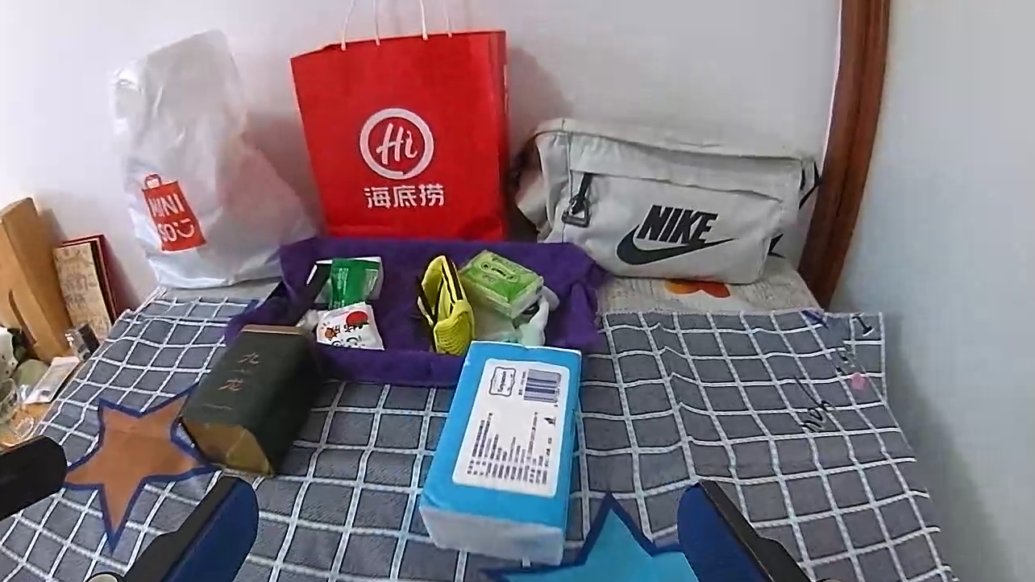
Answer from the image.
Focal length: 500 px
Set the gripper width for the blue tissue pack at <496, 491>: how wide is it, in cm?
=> 9.0
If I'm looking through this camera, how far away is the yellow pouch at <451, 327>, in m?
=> 0.418
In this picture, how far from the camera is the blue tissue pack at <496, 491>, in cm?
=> 29.4
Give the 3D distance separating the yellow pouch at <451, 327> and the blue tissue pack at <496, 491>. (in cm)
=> 16.4
